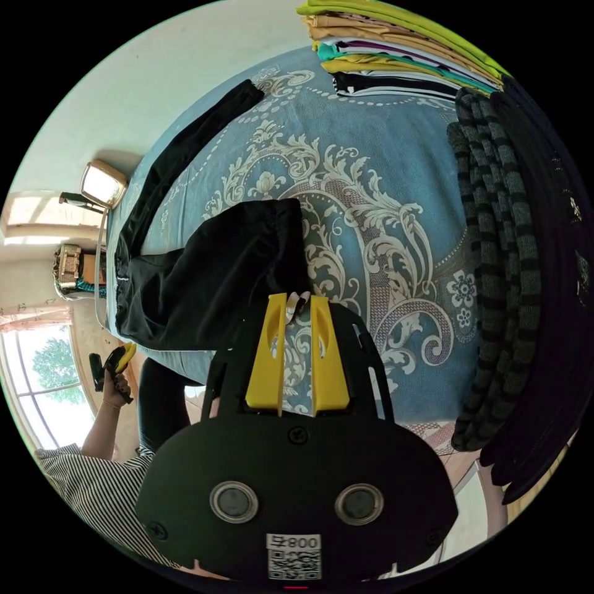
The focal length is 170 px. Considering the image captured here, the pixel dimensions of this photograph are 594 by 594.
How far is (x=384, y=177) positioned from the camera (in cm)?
14.2

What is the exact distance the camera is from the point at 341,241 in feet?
0.539

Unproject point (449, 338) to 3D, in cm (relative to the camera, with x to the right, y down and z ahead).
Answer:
(14.2, 3.3, 12.6)

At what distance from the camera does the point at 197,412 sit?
1134 millimetres

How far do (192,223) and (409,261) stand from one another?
33.4cm

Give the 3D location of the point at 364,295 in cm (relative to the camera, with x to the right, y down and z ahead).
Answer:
(6.2, -0.8, 15.9)

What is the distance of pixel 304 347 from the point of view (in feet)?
0.608

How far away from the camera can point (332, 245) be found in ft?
0.554

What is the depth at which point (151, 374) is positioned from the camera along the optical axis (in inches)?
14.92

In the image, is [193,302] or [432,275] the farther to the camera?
[193,302]

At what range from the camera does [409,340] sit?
0.141m

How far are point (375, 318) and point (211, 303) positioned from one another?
0.693 feet

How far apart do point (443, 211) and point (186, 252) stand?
332mm

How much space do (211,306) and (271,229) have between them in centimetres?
13.5

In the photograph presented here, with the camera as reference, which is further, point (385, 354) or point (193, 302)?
point (193, 302)

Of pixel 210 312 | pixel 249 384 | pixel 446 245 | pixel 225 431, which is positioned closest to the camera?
pixel 225 431

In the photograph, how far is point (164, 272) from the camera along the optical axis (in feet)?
0.914

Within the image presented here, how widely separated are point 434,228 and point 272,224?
0.175m

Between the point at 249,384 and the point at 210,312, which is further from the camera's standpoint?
the point at 210,312

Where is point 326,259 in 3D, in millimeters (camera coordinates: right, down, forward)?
(27, -44, 172)

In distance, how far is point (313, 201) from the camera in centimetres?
17.3

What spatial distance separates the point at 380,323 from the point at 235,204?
0.791 ft

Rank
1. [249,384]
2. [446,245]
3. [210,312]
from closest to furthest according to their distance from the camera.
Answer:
[249,384] → [446,245] → [210,312]
